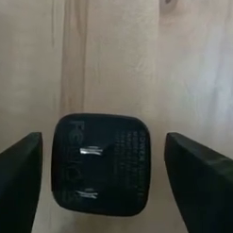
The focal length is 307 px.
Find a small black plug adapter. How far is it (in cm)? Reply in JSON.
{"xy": [102, 164], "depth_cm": 9.7}
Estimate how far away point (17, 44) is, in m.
0.149
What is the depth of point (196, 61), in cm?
13.1
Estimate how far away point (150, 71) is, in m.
0.135
